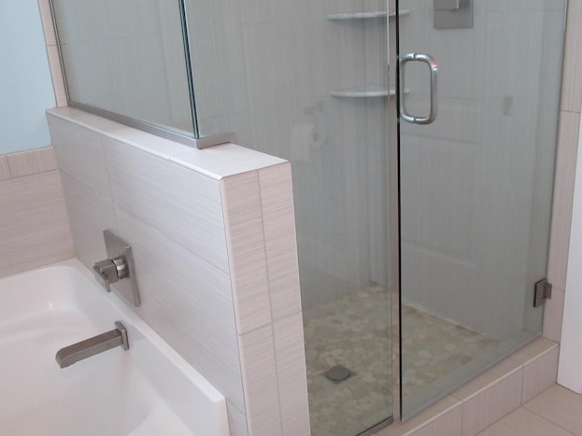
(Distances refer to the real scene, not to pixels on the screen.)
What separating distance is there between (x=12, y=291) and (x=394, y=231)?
3.75 feet

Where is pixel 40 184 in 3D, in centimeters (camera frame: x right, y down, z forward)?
(-75, -10, 193)

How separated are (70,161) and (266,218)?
0.90 m

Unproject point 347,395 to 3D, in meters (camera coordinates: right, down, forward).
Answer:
(0.15, 0.46, 1.67)

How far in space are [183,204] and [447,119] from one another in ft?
2.62

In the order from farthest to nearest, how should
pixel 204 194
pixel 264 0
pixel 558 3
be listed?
pixel 558 3 > pixel 264 0 > pixel 204 194

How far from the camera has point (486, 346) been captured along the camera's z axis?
6.46 ft

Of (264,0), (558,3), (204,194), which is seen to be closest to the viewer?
(204,194)

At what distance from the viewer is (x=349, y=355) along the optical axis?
1.68 m

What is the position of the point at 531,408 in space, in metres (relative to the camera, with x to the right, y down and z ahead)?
(0.73, 0.58, 1.97)

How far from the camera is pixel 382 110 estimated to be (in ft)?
5.30

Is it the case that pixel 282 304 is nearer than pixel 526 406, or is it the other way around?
pixel 282 304

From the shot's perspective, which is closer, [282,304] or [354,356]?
[282,304]

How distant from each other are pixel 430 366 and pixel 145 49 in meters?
1.14

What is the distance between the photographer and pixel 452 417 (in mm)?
1783

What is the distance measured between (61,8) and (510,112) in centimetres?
129

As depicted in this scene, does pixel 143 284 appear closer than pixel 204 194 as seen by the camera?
No

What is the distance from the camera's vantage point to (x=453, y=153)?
1.76 m

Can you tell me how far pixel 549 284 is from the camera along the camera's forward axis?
6.70 feet

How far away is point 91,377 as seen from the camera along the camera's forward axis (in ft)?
5.64

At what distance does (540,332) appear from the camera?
2.10 meters

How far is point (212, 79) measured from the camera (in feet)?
4.37
